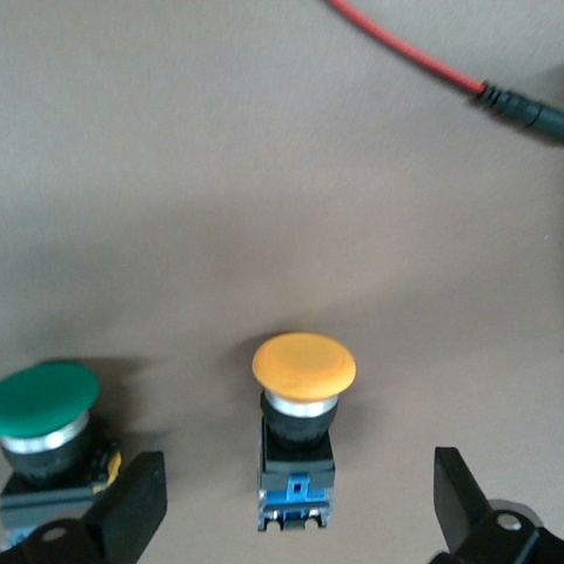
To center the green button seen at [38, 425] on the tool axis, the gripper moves 3.6 inches to the left and 0.6 inches up.
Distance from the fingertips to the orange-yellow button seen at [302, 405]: 0.8 inches.
